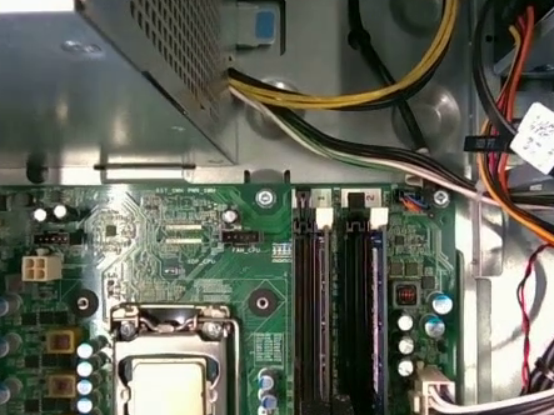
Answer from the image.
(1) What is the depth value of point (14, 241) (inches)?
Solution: Somewhere near 8.3 inches.
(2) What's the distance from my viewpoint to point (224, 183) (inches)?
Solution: Somewhere near 8.2 inches.
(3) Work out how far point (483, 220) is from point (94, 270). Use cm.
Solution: Roughly 16.4 centimetres.
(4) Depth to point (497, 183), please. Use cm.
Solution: About 17.8 centimetres.
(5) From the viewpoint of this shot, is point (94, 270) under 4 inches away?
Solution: Nope
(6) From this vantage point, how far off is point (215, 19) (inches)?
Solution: That's 6.7 inches.
